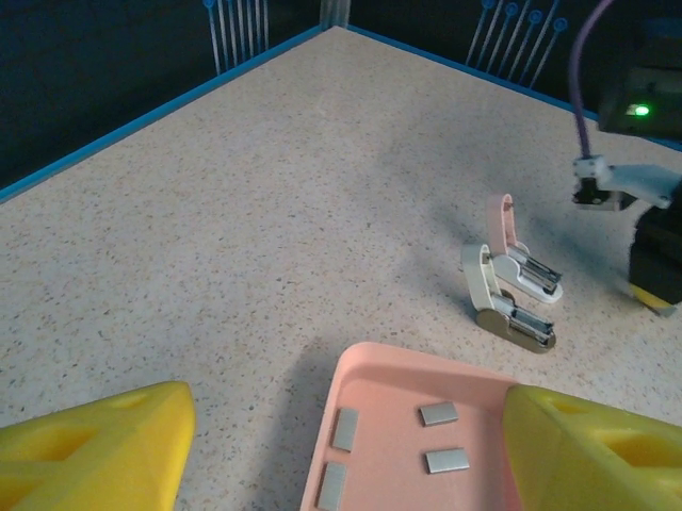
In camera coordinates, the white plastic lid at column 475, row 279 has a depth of 0.313 m.
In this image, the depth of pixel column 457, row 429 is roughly 0.286 m.
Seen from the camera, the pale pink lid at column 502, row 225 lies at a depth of 0.347 m.
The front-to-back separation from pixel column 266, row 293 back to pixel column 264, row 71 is 0.243 m.
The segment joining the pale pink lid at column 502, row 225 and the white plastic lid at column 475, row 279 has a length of 0.065 m.
